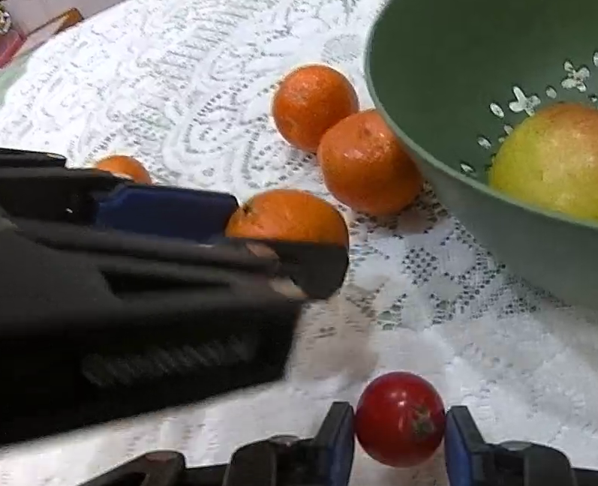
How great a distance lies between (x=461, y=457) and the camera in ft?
0.355

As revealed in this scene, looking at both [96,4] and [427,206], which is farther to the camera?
[96,4]

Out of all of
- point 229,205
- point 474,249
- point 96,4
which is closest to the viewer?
point 229,205

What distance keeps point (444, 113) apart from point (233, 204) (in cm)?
9.3

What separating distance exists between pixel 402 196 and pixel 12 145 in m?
0.429

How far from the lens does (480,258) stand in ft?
0.700

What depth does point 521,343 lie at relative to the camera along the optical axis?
0.607ft

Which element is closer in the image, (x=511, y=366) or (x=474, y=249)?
(x=511, y=366)

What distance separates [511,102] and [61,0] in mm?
2109

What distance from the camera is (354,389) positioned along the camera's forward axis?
202mm

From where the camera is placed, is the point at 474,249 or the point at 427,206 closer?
the point at 474,249

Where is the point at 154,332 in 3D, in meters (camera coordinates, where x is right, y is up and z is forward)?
(-0.022, -0.013, 0.082)

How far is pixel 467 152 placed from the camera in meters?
0.230

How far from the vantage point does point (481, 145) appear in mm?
237

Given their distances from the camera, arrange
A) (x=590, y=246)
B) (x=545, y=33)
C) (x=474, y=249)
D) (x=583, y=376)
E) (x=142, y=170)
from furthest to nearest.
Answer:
(x=142, y=170)
(x=545, y=33)
(x=474, y=249)
(x=583, y=376)
(x=590, y=246)

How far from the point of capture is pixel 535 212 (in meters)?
0.118

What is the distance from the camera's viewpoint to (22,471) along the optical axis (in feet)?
0.808

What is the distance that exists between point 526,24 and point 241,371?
21.7 centimetres

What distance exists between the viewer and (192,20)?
19.03 inches

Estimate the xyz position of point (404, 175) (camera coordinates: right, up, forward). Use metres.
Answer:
(0.042, 0.027, 0.222)

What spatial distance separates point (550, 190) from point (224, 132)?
0.744ft

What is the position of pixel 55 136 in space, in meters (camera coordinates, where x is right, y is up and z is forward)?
(-0.214, 0.093, 0.453)
